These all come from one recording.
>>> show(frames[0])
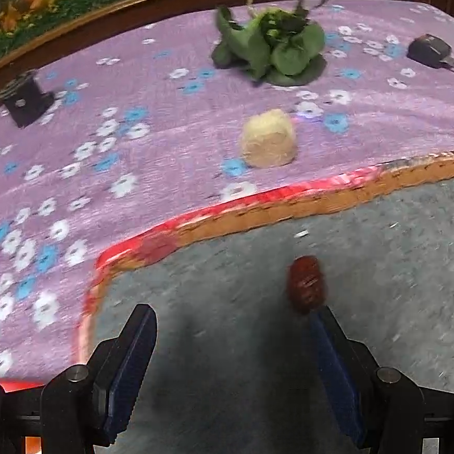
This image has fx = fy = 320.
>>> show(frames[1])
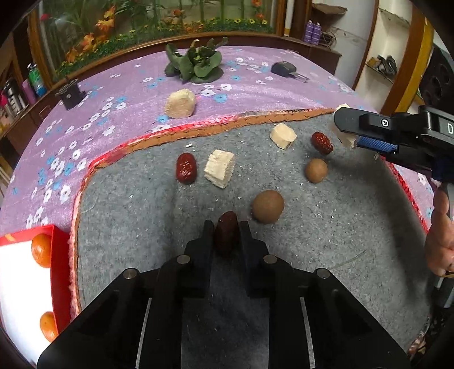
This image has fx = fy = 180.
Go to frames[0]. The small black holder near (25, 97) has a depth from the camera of 33.5 centimetres.
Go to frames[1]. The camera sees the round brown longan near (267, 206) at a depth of 11.9 centimetres.
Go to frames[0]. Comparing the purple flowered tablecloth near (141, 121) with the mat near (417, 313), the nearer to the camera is the mat.
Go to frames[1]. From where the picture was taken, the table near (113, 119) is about 22.3 centimetres away.
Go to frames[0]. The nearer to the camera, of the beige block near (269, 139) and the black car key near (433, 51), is the beige block.
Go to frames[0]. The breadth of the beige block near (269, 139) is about 3.9 centimetres.
